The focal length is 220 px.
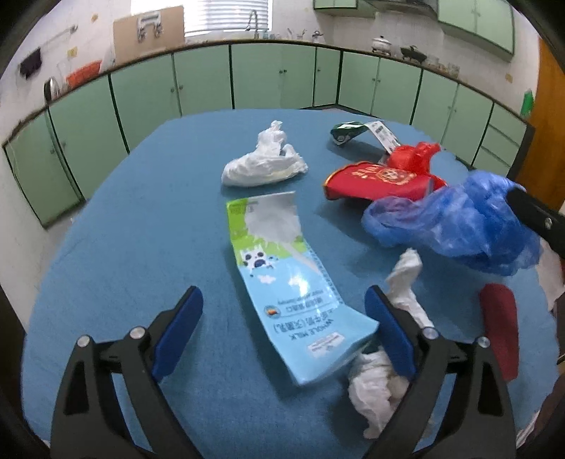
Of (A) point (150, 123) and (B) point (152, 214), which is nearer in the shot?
(B) point (152, 214)

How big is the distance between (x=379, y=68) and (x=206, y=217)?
7.937ft

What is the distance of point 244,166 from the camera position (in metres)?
0.192

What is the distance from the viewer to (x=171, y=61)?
94.4cm

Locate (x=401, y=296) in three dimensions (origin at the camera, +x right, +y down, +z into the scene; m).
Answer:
(0.060, 0.033, 0.098)

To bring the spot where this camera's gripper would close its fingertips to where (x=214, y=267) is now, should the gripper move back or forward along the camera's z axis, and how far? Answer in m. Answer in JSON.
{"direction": "forward", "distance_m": 0.021}

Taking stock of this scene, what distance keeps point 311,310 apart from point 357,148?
0.260m

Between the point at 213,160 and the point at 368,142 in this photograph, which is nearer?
the point at 213,160

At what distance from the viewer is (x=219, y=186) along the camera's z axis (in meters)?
0.219

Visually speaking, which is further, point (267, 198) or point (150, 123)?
point (150, 123)

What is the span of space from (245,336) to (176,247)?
3.66 inches

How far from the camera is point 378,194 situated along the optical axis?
0.152 m

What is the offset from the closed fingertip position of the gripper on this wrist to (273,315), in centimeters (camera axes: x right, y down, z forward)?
(-0.6, 0.8, -2.4)

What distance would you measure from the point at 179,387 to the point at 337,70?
2.751 metres

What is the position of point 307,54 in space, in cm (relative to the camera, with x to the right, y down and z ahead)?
(21.2, -169.7, 155.0)

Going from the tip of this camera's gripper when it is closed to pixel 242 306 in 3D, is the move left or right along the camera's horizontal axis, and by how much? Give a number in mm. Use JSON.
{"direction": "left", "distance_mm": 27}

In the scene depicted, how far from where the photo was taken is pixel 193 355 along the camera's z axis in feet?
0.347

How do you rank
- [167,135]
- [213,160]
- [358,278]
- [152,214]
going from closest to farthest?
1. [358,278]
2. [152,214]
3. [213,160]
4. [167,135]

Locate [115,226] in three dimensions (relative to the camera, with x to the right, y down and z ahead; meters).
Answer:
(-0.177, -0.006, 0.176)

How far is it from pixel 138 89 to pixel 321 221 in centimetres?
151.4

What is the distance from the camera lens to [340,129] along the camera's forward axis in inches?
10.21

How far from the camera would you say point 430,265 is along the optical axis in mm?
150

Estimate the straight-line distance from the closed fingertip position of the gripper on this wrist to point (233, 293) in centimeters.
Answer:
3.5

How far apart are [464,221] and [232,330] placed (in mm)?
149

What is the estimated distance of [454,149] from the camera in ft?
4.864

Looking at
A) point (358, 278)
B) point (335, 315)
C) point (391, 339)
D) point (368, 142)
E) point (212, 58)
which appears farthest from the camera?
point (212, 58)

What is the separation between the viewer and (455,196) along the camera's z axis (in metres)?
0.101
